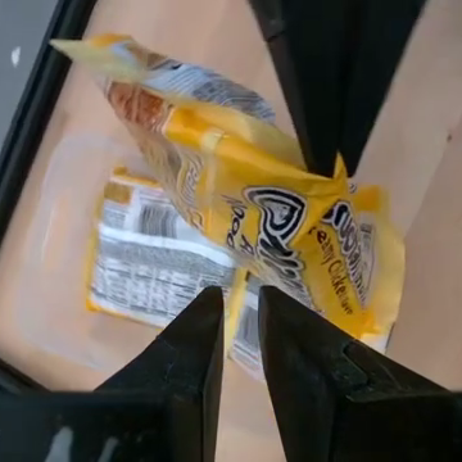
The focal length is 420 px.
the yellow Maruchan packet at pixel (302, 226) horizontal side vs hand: right
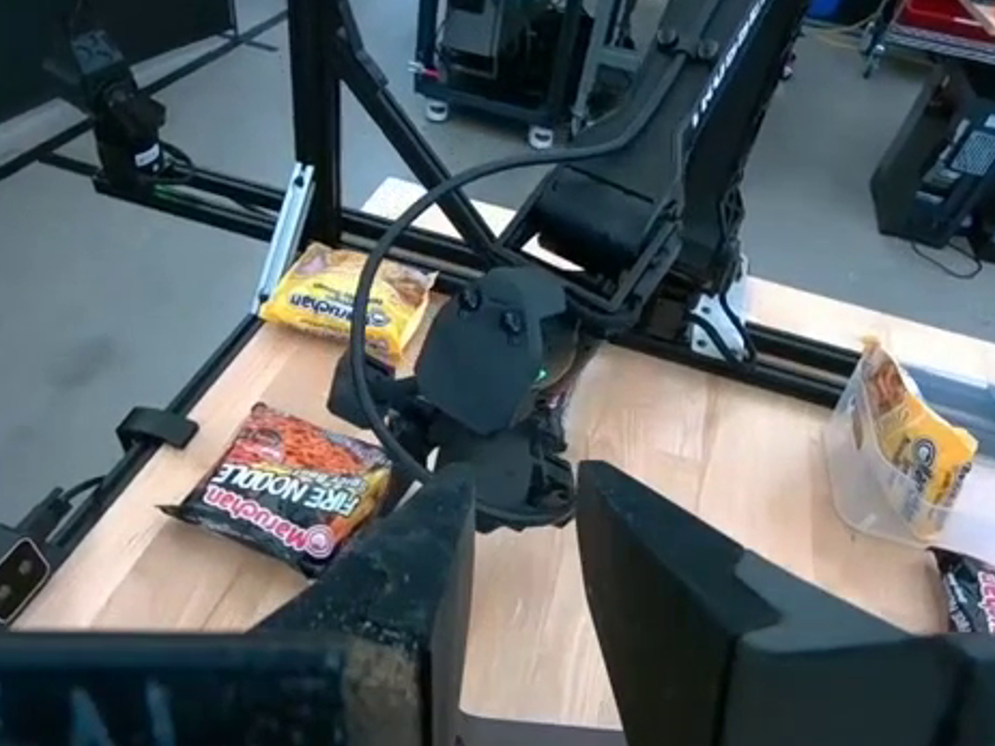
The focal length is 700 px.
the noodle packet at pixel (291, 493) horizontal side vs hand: left
